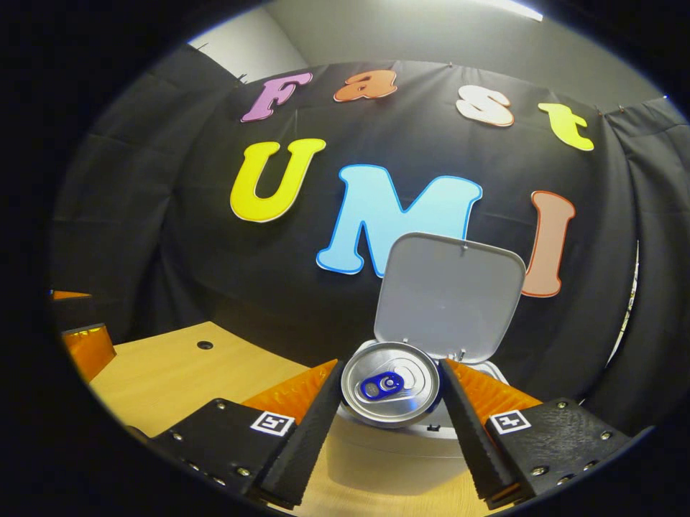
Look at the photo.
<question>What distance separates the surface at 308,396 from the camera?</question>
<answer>96 mm</answer>
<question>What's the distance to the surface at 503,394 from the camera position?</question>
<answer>72 mm</answer>
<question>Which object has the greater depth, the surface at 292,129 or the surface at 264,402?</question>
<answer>The surface at 292,129</answer>
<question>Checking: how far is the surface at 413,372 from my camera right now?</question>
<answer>120 mm</answer>
